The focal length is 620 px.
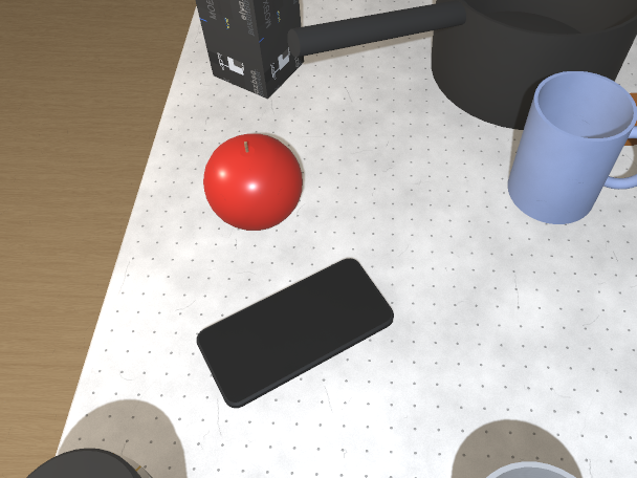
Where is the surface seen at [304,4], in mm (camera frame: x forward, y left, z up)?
(743, 17, 280)

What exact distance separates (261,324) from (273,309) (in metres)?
0.016

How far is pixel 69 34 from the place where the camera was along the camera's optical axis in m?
1.818

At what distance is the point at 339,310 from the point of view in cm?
49.6

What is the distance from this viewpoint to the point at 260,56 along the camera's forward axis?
0.605m

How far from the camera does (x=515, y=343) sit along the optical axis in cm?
48.0

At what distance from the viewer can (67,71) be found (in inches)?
67.83

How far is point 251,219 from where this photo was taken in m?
0.511

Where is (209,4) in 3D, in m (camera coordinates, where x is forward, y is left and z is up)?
(0.593, 0.103, 0.222)

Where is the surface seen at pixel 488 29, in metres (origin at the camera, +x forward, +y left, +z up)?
(0.537, -0.150, 0.184)

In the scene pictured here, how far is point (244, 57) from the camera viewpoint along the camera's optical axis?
2.035 feet

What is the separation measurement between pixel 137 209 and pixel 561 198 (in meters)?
0.374

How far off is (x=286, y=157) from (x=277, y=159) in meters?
0.011

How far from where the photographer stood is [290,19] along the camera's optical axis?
62.1 cm

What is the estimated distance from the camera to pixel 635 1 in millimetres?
591
